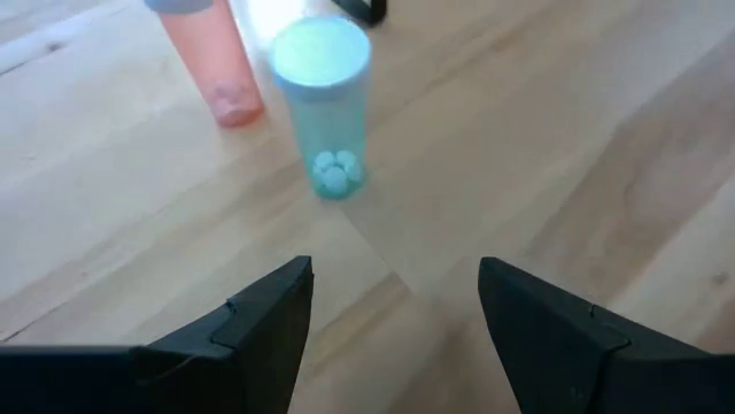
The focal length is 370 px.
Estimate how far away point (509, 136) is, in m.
0.158
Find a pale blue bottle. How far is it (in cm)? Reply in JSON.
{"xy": [319, 50], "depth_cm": 9.9}
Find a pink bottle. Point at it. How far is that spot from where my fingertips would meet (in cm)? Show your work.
Where the fingertips would meet: at (404, 275), depth ≈ 11.0 cm
Pink bottle: at (198, 21), depth ≈ 11.5 cm
Forward = object depth - fingertip depth = 11.5 - 11.0 = 0.5 cm
Right of the fingertips ≈ -6.4 cm
Down from the fingertips ≈ -7.8 cm
Total distance = √(forward² + right² + down²) = √(0.5² + (-6.4)² + (-7.8)²) = 10.1 cm
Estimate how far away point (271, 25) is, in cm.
18.7
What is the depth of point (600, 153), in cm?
15.5
